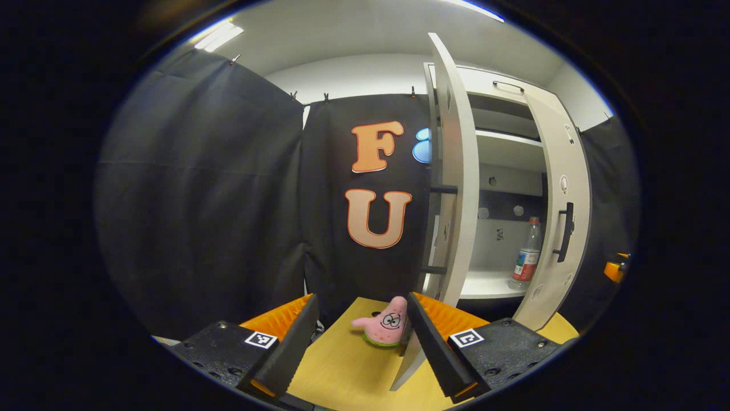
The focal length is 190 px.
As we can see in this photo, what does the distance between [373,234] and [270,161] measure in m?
0.627

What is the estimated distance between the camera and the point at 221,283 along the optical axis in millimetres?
459

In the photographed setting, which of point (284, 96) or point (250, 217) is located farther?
point (284, 96)

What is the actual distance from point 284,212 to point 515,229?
101.3cm

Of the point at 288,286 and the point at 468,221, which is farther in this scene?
the point at 288,286

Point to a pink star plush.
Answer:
(387, 326)

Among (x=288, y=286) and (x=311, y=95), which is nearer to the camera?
(x=288, y=286)

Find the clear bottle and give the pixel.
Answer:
[527, 252]

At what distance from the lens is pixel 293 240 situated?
83.3cm

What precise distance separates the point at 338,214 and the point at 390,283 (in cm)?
47.9

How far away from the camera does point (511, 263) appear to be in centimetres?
52.8

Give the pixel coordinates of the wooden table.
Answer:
[342,371]

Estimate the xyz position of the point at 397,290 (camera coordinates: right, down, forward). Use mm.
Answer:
(176, 477, 835)

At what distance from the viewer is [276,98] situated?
734mm

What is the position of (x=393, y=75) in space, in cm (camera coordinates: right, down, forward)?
(19.5, -96.7, 86.3)

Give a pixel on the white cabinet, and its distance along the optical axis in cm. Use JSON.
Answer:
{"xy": [496, 150], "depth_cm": 43.7}

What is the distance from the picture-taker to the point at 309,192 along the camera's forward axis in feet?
2.941

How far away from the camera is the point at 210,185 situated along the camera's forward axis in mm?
461

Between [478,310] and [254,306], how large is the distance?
2.981 ft

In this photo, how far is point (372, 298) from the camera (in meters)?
0.875

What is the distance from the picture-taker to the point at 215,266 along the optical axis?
453 mm
